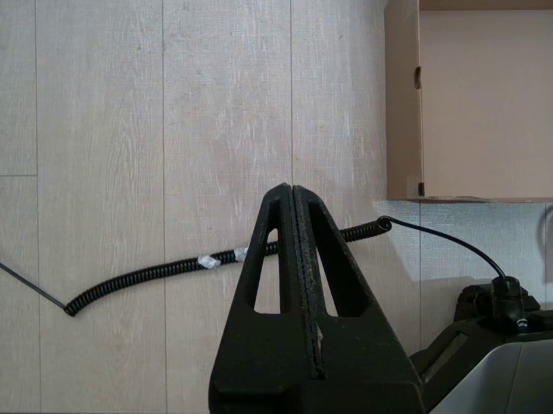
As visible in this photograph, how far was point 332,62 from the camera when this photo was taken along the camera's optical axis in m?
0.630

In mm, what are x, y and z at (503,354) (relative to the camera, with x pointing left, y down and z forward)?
(-208, 136, 360)

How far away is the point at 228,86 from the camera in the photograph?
618 mm

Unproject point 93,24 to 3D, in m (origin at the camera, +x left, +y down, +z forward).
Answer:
(0.294, -0.292, 0.605)

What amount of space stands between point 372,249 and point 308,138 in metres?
0.204

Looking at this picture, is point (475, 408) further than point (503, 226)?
No

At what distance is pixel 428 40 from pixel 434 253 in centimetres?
34.2

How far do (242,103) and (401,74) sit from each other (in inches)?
9.50

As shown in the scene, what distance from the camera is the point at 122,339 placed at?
0.599 meters

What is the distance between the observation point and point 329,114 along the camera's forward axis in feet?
2.061

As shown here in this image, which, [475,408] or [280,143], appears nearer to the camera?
[475,408]

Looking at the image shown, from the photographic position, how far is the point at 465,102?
63.3 cm

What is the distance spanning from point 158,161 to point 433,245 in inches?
18.08

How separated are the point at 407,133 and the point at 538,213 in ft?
0.914

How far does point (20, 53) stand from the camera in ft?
1.957

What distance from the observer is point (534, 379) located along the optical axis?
1.188 ft

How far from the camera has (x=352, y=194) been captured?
628mm

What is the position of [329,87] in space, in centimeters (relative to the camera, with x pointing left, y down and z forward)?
(-8.2, -19.3, 62.9)

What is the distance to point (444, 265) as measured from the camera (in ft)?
2.063

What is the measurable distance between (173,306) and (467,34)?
2.103 feet
